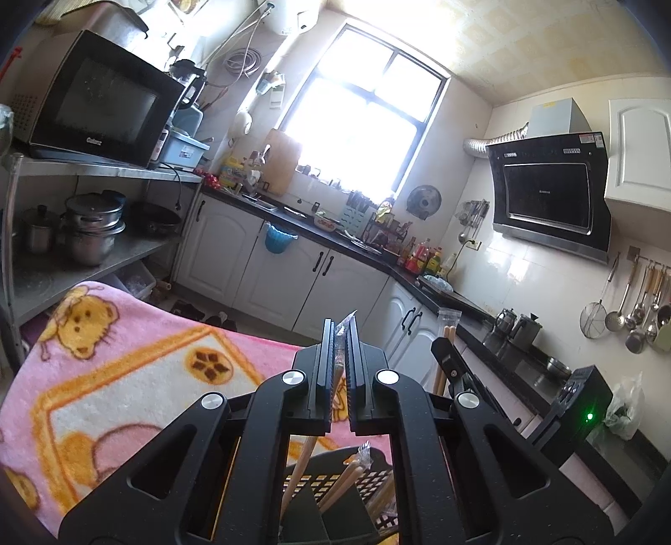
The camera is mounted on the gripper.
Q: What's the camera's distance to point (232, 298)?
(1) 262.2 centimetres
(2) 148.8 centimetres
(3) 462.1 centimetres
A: (2)
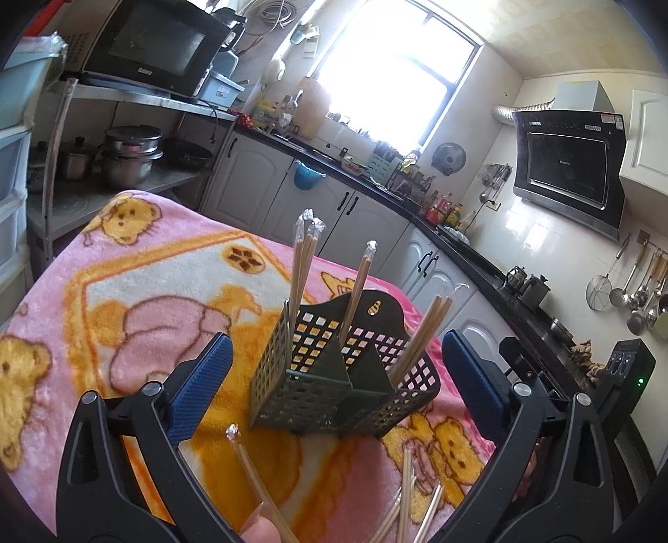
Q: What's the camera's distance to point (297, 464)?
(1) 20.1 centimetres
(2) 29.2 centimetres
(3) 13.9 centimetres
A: (1)
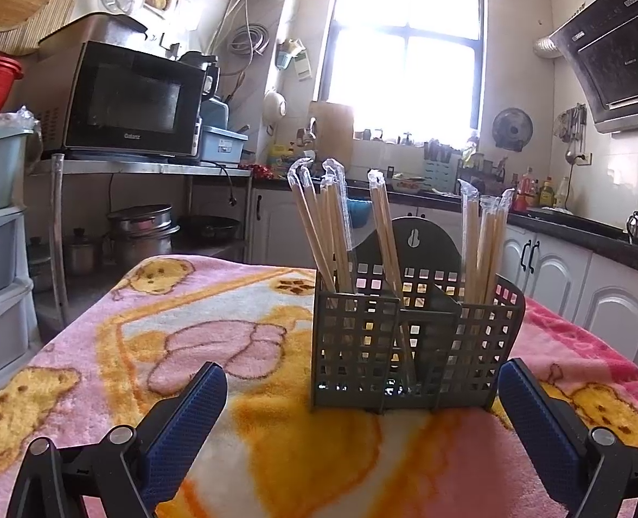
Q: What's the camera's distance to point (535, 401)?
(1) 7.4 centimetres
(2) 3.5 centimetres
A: (1)
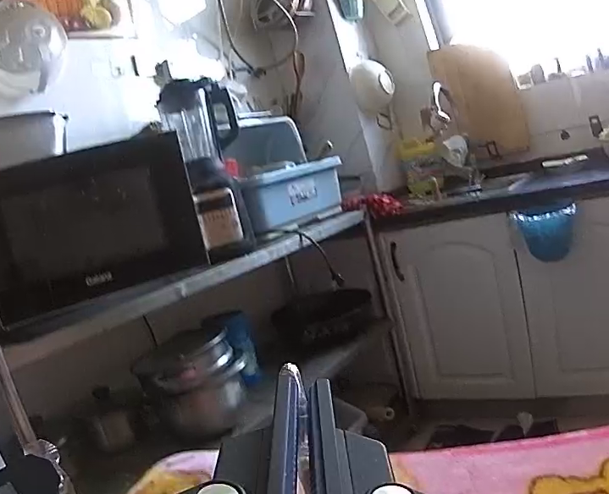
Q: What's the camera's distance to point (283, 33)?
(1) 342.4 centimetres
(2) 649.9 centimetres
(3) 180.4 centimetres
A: (3)
